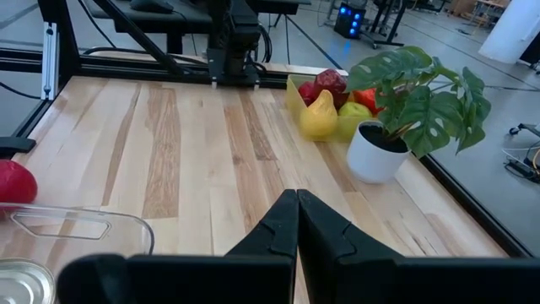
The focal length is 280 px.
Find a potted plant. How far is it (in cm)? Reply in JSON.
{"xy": [405, 110], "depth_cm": 35.6}
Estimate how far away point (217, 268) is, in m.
0.04
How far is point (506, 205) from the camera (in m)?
1.96
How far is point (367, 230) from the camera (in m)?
0.41
